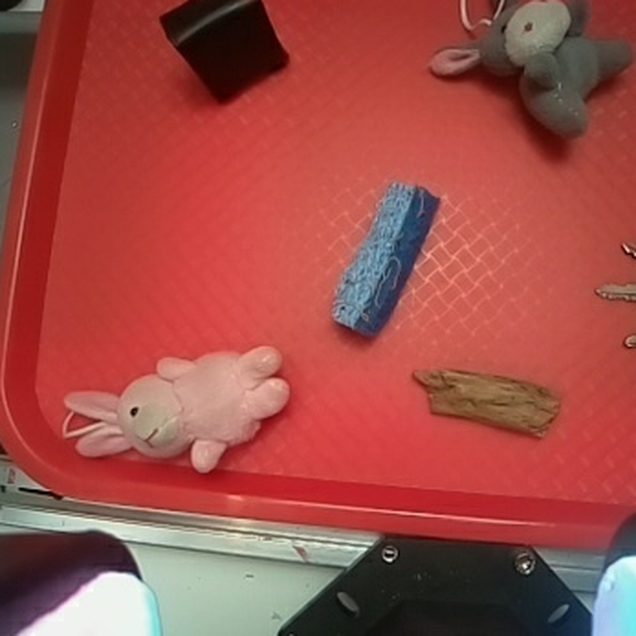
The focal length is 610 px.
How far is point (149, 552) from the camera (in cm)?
28.1
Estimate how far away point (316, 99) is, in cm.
29.8
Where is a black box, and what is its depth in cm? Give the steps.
Position in the image: (224, 33)
Edges: (187, 63), (266, 14)
Span in pixels = √((266 - 187)² + (63 - 14)²) = 93 px
Physical span ≈ 4.2 cm
Distance from the camera = focal length · physical span / span in pixels = 610 · 4.2 / 93 = 27.5 cm
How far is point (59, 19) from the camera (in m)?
0.30
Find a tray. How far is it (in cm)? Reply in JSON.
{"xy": [220, 252], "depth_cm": 29.2}
